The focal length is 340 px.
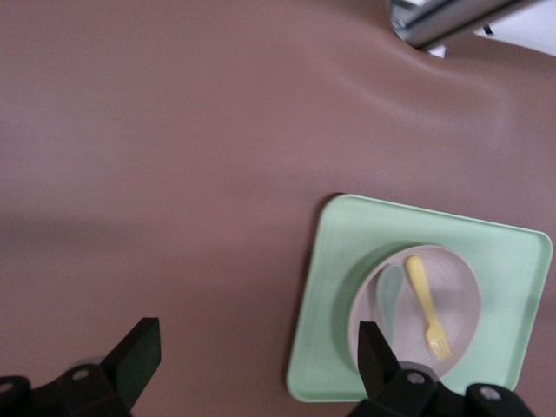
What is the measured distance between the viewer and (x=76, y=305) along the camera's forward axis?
0.34 m

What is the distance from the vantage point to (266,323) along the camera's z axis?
1.313 feet

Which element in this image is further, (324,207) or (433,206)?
(433,206)

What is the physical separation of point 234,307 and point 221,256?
0.204 feet

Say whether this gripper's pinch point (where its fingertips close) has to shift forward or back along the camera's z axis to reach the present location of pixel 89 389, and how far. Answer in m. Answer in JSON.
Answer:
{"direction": "back", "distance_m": 0.065}

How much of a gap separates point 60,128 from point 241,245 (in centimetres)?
21.2

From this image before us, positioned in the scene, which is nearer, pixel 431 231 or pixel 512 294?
pixel 431 231

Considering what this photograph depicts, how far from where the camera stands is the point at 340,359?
43.1 cm

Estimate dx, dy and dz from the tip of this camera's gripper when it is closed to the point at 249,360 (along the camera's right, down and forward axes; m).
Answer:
(-0.027, 0.115, 0.237)

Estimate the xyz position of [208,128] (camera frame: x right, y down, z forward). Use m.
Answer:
(-0.075, -0.088, 0.352)

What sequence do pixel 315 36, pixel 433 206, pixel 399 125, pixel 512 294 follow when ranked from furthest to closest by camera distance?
1. pixel 512 294
2. pixel 433 206
3. pixel 399 125
4. pixel 315 36

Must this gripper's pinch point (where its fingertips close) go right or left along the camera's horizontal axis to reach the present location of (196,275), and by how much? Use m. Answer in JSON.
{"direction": "left", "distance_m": 0.082}

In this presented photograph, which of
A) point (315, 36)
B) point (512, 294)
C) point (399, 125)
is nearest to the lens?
point (315, 36)

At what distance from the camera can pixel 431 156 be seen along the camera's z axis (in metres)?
0.43

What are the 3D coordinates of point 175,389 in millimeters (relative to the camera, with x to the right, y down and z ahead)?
(-119, 202, 381)

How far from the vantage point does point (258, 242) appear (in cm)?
38.4

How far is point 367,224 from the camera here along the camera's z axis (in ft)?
1.37

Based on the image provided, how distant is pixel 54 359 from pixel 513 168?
61.4cm

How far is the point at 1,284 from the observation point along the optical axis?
1.050ft

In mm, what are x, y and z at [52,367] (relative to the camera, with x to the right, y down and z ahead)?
(-234, 159, 342)

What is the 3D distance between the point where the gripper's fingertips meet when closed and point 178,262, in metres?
0.22

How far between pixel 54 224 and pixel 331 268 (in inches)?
11.83

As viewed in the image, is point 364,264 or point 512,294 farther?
point 512,294

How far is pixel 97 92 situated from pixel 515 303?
608 millimetres

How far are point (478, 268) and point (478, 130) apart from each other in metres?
0.19

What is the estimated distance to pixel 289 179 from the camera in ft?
1.26

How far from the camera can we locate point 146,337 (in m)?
0.14
